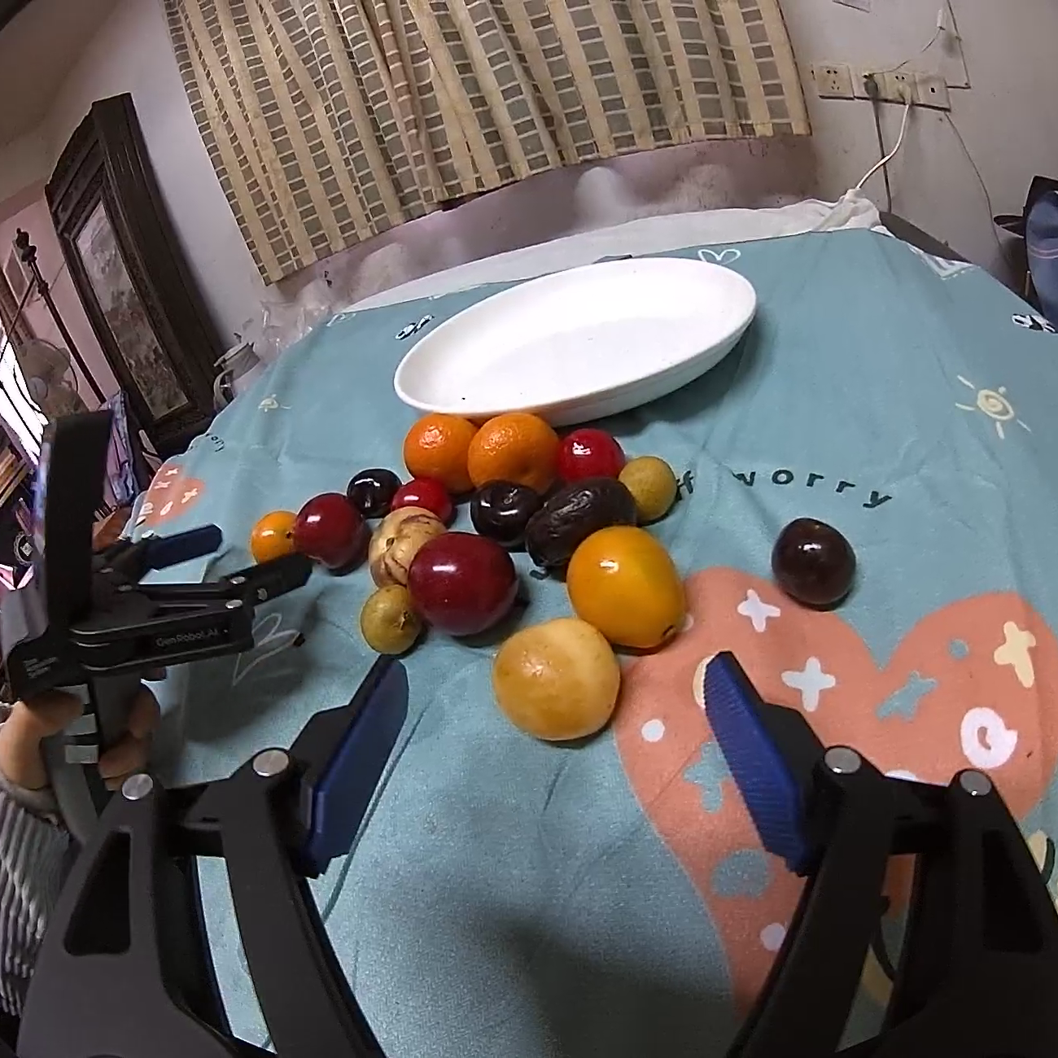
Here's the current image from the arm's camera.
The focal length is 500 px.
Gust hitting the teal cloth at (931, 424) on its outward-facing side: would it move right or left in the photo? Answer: left
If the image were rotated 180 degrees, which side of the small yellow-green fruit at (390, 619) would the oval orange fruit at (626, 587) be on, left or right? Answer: left
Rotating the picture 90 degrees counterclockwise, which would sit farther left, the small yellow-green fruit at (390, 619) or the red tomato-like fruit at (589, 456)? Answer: the red tomato-like fruit
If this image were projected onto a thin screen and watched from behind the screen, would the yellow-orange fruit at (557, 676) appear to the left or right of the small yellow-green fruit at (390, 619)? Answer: left
